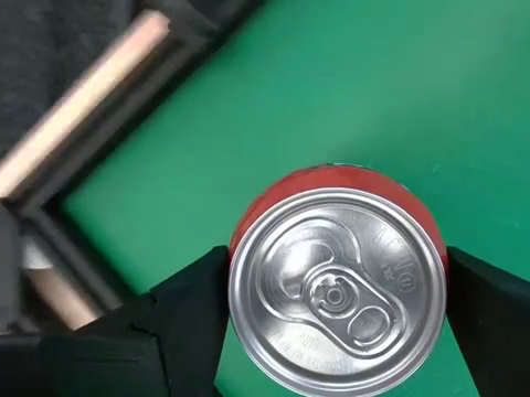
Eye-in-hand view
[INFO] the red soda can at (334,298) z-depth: 87 mm
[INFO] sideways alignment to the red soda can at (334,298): Left: 3 mm
